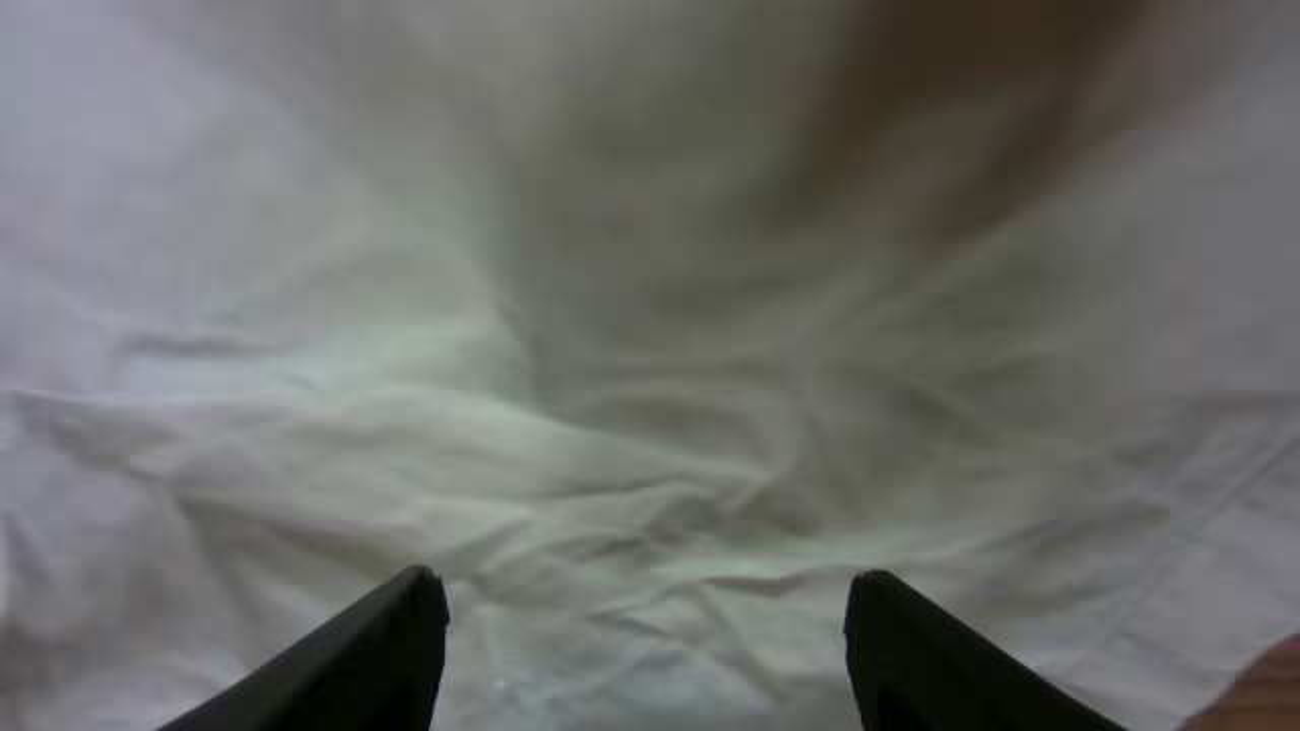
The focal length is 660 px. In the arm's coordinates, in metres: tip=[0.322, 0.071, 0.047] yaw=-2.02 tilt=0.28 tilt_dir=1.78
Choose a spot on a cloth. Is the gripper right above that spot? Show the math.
Cloth: pixel (665, 307)
Spot straight below the gripper: (703, 382)
Error right in the picture ≈ -0.009 m
Error up in the picture ≈ 0.017 m
Picture right, in the arm's axes = (cos(yaw), sin(yaw)) = (cos(-2.02), sin(-2.02)) = (-0.434, -0.901)
Picture up, in the arm's axes = (-sin(yaw), cos(yaw)) = (0.901, -0.434)
Move = error right × picture right + error up × picture up = -0.009 × (-0.434, -0.901) + 0.017 × (0.901, -0.434) = (0.019, 0.001) m
Target = tip + move = (0.322, 0.071) + (0.019, 0.001) = (0.341, 0.072) m
Length of the move = √(0.019² + 0.001²) = 0.019 m
Lined up (within 0.02 m)? 0.019 < 0.02, so yes
